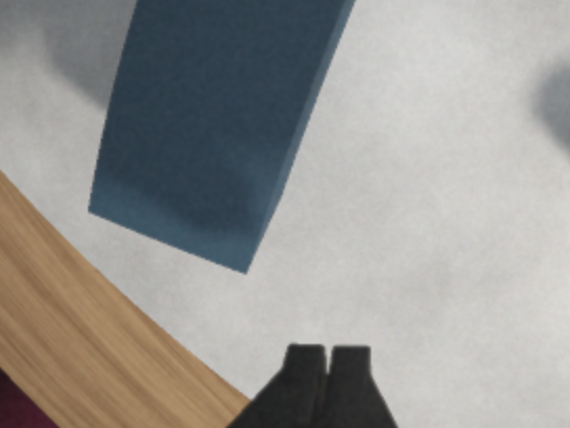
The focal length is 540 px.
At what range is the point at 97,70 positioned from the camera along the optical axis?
6.81 inches

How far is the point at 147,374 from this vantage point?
0.722 ft

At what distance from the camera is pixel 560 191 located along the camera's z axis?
0.163 metres

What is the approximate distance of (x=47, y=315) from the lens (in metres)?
0.218

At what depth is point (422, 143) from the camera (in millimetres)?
165

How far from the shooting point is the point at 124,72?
11.6 cm

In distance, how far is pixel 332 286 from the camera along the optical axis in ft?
0.619

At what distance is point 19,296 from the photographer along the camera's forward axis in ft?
0.711
